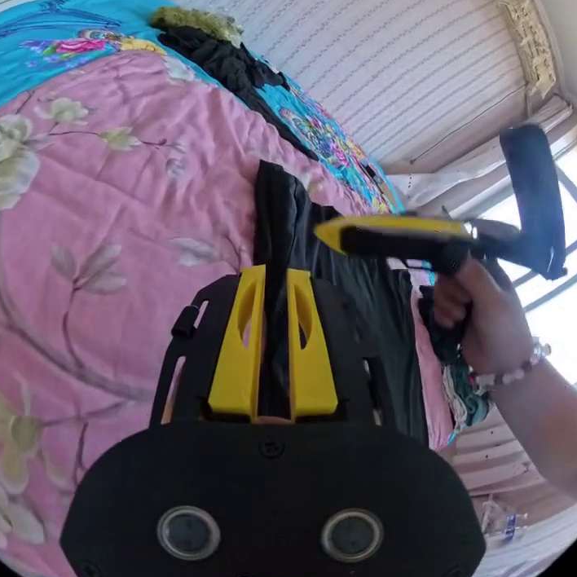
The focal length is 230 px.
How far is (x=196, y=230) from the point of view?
10.45 inches

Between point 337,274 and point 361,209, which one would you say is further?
point 361,209

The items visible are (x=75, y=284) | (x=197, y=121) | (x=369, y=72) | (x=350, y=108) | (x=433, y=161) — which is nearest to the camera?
(x=75, y=284)

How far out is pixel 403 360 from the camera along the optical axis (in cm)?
53.5

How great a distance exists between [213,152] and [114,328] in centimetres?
33.0

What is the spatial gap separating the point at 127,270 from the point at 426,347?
2.991 feet

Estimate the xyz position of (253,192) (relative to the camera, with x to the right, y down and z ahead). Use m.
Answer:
(-0.061, -0.168, 0.378)

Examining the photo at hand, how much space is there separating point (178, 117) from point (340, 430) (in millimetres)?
469

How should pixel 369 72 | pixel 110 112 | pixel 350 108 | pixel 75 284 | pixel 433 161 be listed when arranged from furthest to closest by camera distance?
pixel 433 161 → pixel 350 108 → pixel 369 72 → pixel 110 112 → pixel 75 284

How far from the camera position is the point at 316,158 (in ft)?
2.279

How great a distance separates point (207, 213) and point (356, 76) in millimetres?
2098

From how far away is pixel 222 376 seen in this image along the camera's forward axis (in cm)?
7.0

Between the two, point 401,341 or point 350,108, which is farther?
point 350,108

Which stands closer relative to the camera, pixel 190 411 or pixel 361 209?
pixel 190 411

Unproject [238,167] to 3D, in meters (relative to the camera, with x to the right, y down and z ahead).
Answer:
(-0.092, -0.220, 0.376)

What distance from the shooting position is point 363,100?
61.15 inches

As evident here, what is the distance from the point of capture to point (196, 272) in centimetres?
24.3

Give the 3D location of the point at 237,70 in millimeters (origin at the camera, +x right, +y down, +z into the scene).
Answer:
(-184, -795, 587)

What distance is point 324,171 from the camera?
716 millimetres

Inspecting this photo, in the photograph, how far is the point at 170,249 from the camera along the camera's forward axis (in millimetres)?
230

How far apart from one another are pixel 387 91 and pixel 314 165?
1754 millimetres

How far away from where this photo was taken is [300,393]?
6.7 centimetres

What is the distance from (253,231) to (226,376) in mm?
295
